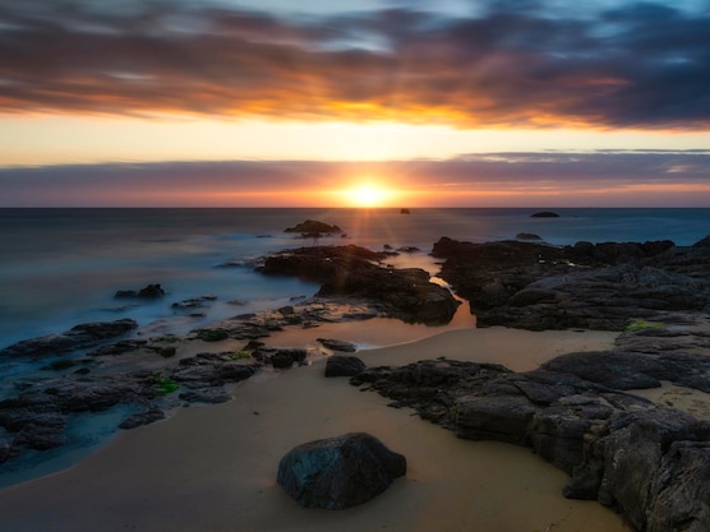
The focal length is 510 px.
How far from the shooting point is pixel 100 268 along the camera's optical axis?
136ft

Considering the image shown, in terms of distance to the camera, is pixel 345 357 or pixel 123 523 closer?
pixel 123 523

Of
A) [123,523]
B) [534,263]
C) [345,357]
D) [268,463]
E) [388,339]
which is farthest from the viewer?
[534,263]

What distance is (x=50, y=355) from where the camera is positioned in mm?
16712

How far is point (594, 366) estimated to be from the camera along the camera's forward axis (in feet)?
36.2

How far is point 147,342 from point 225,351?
3110 millimetres

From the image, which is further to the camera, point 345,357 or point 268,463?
point 345,357

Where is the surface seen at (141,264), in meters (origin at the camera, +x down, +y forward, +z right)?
(-0.10, 44.65, -18.49)

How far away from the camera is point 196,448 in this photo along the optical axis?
394 inches

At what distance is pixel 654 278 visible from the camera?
860 inches

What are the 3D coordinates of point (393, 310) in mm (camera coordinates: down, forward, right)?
(2073, 23605, 1810)

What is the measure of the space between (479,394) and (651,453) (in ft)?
13.2

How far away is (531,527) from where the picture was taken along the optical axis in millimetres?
6682

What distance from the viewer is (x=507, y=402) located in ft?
30.5

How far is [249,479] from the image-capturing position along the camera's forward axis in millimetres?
8643

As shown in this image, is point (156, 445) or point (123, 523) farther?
point (156, 445)

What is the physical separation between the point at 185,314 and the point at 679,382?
65.1 feet

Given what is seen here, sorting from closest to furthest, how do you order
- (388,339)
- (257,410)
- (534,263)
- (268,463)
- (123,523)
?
(123,523) → (268,463) → (257,410) → (388,339) → (534,263)

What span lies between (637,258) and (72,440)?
124ft

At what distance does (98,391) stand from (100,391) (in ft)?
0.09

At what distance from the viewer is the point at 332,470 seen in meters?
7.56

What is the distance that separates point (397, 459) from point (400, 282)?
18.9 m

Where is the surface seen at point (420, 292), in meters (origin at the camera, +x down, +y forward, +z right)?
(1.29, 24.45, 3.16)
